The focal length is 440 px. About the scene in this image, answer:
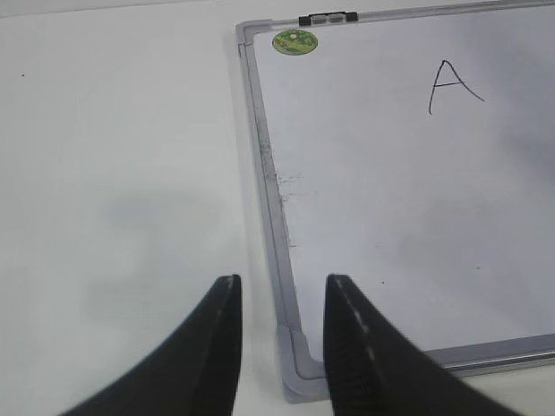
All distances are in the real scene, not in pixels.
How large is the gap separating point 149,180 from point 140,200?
24mm

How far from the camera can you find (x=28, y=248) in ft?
1.207

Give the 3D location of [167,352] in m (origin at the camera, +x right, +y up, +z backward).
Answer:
(-0.020, -0.026, -0.081)

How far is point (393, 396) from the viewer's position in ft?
0.221

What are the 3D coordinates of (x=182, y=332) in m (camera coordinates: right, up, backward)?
(-0.019, -0.024, -0.088)

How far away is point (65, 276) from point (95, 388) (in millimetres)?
95

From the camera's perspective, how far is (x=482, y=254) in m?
0.352

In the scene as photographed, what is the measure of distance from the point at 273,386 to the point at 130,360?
101 millimetres

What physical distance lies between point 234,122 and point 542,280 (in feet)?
1.009

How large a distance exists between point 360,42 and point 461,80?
127 millimetres

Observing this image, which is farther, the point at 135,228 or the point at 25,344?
the point at 135,228

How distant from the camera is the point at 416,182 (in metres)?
0.397

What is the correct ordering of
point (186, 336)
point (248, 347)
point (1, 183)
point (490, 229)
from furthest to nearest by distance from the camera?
point (1, 183) > point (490, 229) > point (248, 347) > point (186, 336)

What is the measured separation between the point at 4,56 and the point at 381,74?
1.485 ft

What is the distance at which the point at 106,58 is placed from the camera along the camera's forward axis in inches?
20.75

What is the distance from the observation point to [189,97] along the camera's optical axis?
0.482 meters

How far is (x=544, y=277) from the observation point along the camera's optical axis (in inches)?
13.36

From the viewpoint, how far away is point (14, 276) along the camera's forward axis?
35.2cm

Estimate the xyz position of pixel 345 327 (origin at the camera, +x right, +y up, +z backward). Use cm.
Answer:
(1.4, -2.5, -9.2)

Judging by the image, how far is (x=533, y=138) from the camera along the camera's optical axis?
42.8cm

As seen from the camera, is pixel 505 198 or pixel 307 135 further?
pixel 307 135

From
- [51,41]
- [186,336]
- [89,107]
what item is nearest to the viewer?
[186,336]

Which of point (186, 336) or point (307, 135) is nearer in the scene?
point (186, 336)
